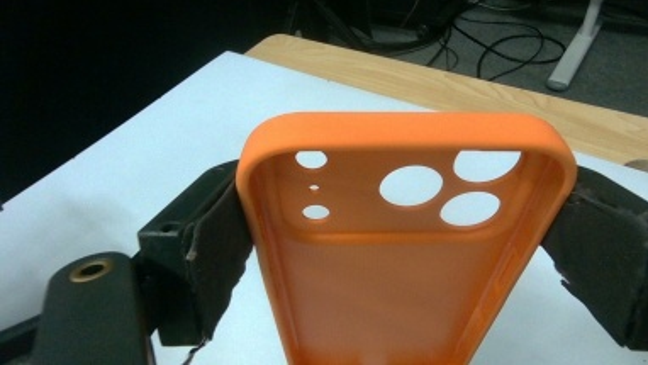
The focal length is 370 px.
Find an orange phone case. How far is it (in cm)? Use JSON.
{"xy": [391, 272], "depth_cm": 10.4}
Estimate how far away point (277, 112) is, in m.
0.43
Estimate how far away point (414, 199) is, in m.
0.32
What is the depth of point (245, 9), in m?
1.33
